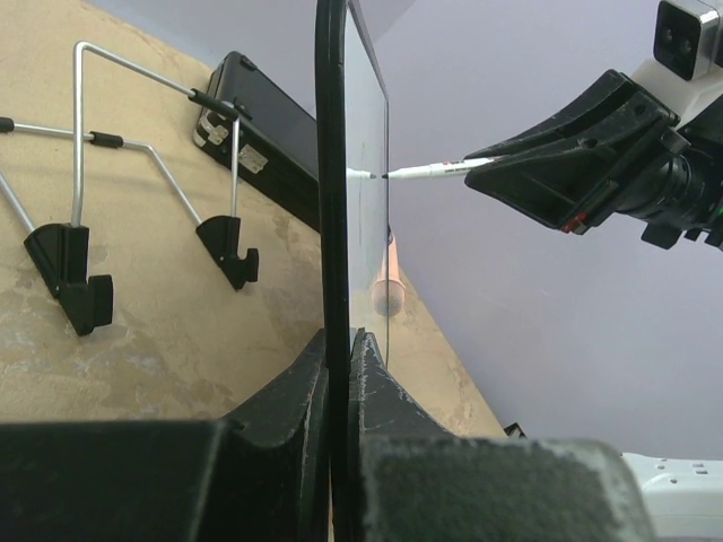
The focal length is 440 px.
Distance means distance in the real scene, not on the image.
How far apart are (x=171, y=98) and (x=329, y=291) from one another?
51.4 cm

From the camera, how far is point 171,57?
58.0 cm

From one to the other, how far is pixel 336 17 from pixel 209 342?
11.42 inches

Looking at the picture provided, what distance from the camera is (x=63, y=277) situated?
0.26 metres

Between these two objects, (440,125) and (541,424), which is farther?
(440,125)

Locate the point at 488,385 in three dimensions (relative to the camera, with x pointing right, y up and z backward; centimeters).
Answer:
(20.2, -18.8, -74.3)

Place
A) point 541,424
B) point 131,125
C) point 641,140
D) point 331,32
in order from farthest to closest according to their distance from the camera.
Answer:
point 541,424 > point 131,125 > point 641,140 > point 331,32

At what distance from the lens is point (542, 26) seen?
69.0 cm

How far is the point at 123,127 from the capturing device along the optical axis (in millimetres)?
417

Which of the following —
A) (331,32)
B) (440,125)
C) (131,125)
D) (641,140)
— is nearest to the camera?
(331,32)

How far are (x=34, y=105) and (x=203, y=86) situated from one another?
292 mm

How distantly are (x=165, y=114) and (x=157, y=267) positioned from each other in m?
0.23

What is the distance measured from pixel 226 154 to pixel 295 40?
0.34 metres

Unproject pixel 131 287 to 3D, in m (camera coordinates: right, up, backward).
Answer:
(-0.171, -0.009, -0.315)

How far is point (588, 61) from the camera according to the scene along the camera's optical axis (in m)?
0.66

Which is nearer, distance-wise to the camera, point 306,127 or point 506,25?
point 306,127

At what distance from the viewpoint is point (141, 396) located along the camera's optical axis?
272 millimetres

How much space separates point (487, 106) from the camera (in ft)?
2.41

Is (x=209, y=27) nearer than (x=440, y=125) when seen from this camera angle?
Yes

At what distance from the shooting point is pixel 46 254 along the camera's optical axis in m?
0.26

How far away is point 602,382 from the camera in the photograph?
662mm

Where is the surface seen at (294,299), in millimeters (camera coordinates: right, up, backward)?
(-79, -27, -467)

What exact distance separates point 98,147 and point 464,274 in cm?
56.4
